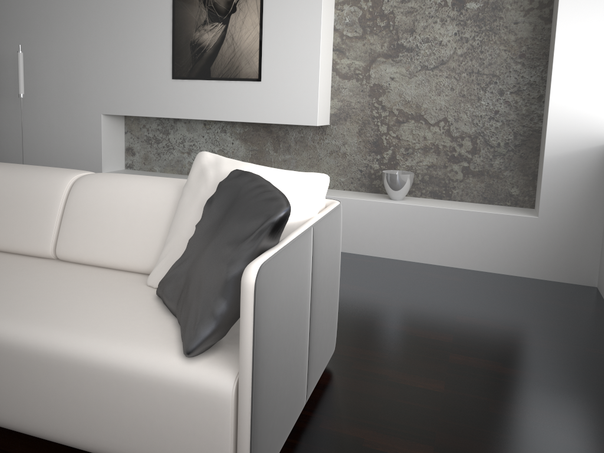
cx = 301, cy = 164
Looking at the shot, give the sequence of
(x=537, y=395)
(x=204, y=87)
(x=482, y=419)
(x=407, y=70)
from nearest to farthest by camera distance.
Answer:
(x=482, y=419) < (x=537, y=395) < (x=407, y=70) < (x=204, y=87)

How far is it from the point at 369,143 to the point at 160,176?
174cm

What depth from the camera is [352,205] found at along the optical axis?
11.8 ft

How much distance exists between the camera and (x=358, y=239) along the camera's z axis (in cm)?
359

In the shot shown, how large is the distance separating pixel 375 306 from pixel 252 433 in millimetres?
1524

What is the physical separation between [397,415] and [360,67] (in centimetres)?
252

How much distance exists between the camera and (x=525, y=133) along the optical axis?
134 inches

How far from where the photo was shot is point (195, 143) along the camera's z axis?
428 cm

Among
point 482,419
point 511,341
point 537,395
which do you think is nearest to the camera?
point 482,419

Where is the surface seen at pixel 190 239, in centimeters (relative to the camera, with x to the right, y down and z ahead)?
(-37, 25, 173)

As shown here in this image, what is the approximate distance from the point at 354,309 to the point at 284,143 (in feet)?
5.55

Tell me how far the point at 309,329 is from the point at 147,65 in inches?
116

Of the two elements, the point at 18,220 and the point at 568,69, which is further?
the point at 568,69

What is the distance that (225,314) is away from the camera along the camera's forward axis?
134 centimetres

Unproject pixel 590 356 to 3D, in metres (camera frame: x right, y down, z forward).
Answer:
(1.24, 0.83, 2.23)

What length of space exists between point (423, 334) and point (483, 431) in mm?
699

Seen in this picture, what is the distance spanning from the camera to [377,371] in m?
2.04

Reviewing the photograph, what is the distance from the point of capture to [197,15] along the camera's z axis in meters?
3.84

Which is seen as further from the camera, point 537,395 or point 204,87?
point 204,87

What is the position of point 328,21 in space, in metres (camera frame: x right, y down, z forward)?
(0.18, -1.00, 3.66)

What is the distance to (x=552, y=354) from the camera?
223 centimetres

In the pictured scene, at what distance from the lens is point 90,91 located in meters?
4.25

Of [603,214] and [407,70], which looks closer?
[603,214]
